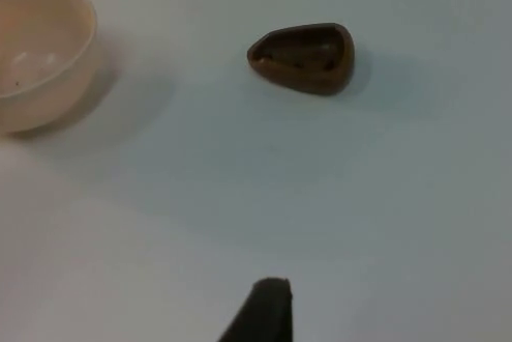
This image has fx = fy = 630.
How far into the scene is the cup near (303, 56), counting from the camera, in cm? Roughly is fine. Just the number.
57
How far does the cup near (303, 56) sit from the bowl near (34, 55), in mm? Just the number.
244
